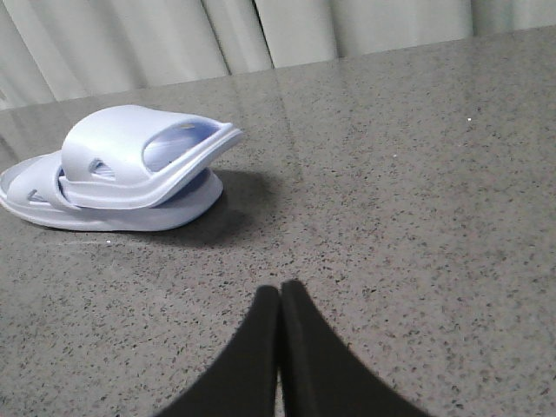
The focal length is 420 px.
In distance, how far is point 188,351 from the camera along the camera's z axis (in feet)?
0.808

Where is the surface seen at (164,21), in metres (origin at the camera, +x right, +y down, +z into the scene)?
(-0.174, -0.266, 0.639)

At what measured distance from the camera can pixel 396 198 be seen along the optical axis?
0.308m

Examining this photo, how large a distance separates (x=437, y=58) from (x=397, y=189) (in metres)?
0.252

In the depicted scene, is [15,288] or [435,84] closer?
[15,288]

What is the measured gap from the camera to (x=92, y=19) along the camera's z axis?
2.214 feet

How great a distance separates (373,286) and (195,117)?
18.2 centimetres

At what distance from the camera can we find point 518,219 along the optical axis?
26.1cm

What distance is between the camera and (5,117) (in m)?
0.809

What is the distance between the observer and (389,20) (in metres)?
0.543

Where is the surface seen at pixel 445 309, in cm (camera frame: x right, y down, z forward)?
(8.6, 5.7, 22.3)

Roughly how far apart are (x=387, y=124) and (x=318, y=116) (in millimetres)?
83

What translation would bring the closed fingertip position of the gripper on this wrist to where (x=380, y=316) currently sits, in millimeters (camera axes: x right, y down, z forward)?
(53, 31, 113)

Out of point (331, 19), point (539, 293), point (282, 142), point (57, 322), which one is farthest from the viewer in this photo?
point (331, 19)

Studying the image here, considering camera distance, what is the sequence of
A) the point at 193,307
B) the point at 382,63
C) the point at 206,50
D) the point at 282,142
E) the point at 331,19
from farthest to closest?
the point at 206,50 → the point at 331,19 → the point at 382,63 → the point at 282,142 → the point at 193,307

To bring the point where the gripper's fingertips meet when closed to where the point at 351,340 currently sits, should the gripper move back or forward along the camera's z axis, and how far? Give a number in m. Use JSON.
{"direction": "forward", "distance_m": 0.106}

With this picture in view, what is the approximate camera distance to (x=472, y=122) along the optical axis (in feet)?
1.188

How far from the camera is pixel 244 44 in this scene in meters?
0.619

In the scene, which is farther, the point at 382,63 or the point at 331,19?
the point at 331,19

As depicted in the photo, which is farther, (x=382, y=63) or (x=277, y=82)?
(x=277, y=82)

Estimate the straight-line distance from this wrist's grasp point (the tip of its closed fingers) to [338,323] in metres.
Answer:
0.126

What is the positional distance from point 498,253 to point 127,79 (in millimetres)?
661

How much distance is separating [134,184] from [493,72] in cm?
35.9

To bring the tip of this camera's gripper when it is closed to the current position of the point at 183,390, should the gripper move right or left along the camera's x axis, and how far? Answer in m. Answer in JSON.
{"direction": "left", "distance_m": 0.052}

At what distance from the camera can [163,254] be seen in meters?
0.329

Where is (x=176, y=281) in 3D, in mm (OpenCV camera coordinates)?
(-73, 57, 299)

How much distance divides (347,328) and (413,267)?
0.056m
